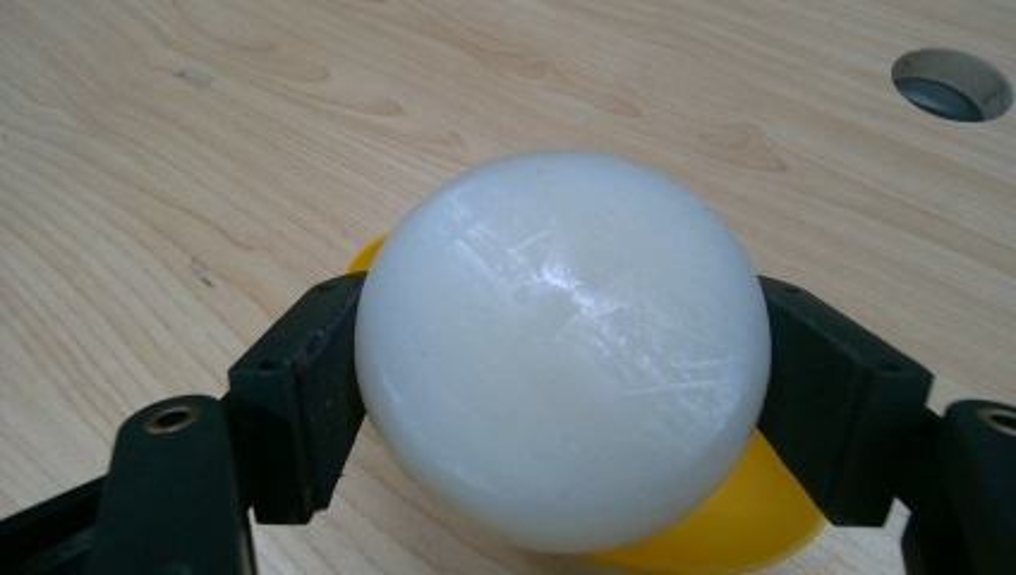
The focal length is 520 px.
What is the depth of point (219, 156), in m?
0.243
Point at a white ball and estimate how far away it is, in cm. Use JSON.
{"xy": [561, 324], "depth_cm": 7.2}
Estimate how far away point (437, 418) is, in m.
0.071
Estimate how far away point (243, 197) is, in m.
0.230
